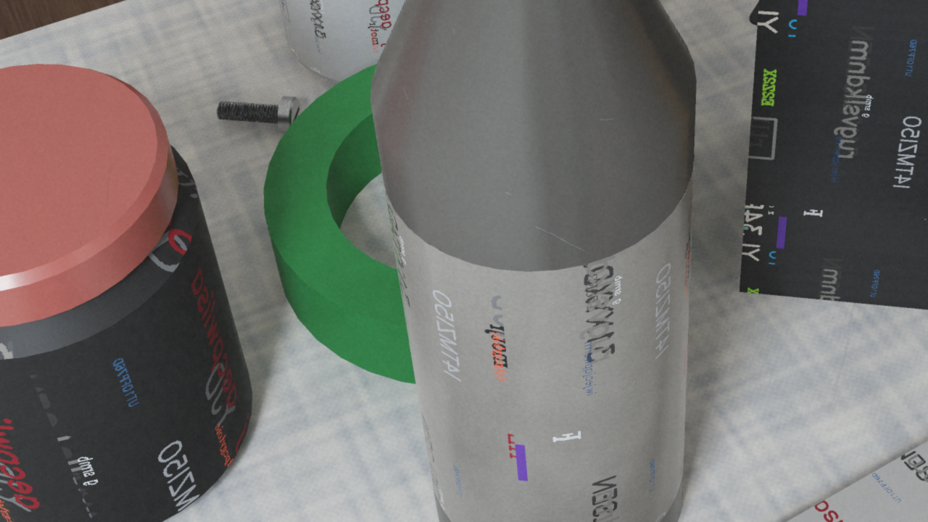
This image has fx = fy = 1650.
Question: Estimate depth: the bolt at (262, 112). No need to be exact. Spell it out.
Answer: five hundred three millimetres

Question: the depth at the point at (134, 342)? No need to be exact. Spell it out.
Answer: three hundred sixty-three millimetres

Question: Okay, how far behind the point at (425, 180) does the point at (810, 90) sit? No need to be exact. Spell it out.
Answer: ninety-four millimetres

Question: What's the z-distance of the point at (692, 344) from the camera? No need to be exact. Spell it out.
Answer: four hundred thirty-eight millimetres

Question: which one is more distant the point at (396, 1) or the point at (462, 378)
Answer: the point at (396, 1)

